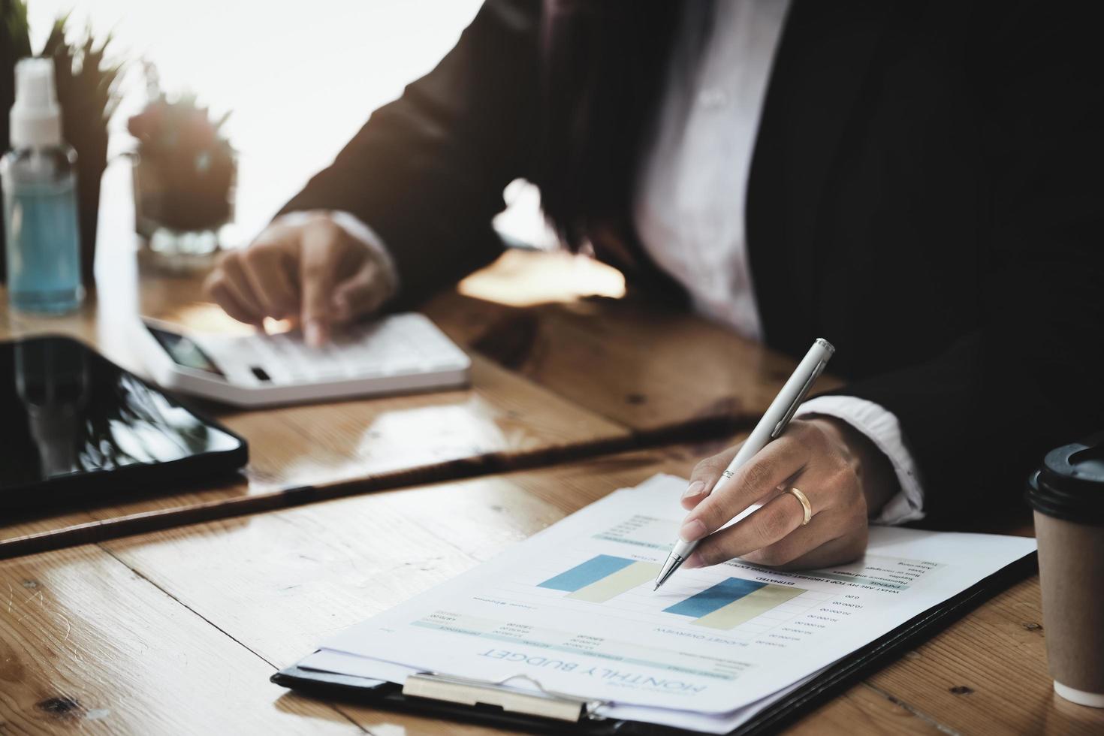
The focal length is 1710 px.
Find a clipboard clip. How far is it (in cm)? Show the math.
Location: (500, 696)
Endpoints: (405, 683), (604, 703)
Size in the image = √((604 - 405)² + (703 - 683)²) = 200 px
Real size ≈ 7.8 cm
Depth = focal length · real size / size in the image = 1710 · 7.8 / 200 = 66.7 cm
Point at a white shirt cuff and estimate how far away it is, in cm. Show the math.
Location: (357, 235)
Endpoints: (288, 212), (397, 269)
Size in the image = √((397 - 288)² + (269 - 212)²) = 123 px
Real size ≈ 8.2 cm
Depth = focal length · real size / size in the image = 1710 · 8.2 / 123 = 114.0 cm
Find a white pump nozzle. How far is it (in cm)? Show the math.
Location: (35, 105)
Endpoints: (35, 58), (35, 147)
Size in the image = 147 - 58 = 89 px
Real size ≈ 5.6 cm
Depth = focal length · real size / size in the image = 1710 · 5.6 / 89 = 107.6 cm
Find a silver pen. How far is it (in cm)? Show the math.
Location: (763, 432)
Endpoints: (653, 589), (829, 342)
Size in the image = √((829 - 653)² + (589 - 342)²) = 303 px
Real size ≈ 13.7 cm
Depth = focal length · real size / size in the image = 1710 · 13.7 / 303 = 77.3 cm
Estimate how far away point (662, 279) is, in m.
1.206
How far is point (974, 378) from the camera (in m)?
0.862
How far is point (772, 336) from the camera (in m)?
1.104
